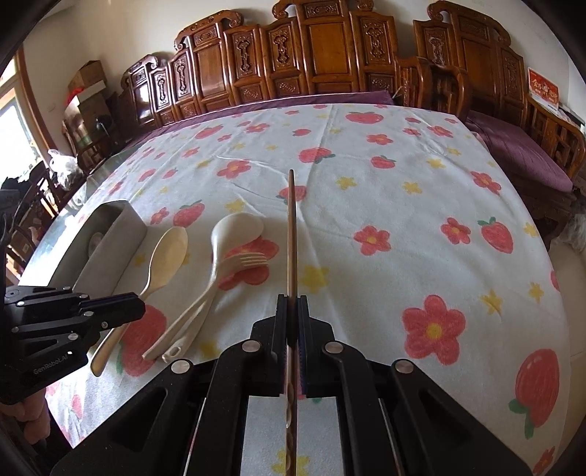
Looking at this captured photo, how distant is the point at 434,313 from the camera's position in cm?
14.5

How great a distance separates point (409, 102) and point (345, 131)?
1.730 ft

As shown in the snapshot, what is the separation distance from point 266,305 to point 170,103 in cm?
168.9

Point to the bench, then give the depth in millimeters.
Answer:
[420,85], 426 millimeters

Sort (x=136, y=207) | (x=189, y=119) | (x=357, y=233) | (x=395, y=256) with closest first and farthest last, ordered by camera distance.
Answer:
(x=395, y=256)
(x=357, y=233)
(x=136, y=207)
(x=189, y=119)

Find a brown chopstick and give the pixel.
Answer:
[291, 226]

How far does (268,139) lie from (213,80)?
1128 millimetres

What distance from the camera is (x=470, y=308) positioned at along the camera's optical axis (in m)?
0.14

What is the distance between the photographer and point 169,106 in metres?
1.20

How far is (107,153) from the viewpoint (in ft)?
4.16

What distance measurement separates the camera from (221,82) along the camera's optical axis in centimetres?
103.7

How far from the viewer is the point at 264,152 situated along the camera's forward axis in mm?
352

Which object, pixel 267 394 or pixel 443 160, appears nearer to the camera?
pixel 267 394

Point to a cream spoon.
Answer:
(167, 259)

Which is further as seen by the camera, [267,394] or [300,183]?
[300,183]

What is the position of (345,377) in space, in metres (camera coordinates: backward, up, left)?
(-0.063, -0.042, -0.017)

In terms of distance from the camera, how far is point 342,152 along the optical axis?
310 millimetres

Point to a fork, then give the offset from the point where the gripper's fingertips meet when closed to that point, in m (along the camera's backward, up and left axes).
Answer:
(245, 261), offset (-0.069, 0.024, 0.042)

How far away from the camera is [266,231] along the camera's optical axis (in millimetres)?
232

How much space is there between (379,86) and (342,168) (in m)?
0.96

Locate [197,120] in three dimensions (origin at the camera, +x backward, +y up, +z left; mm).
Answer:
(-1074, 734, 544)
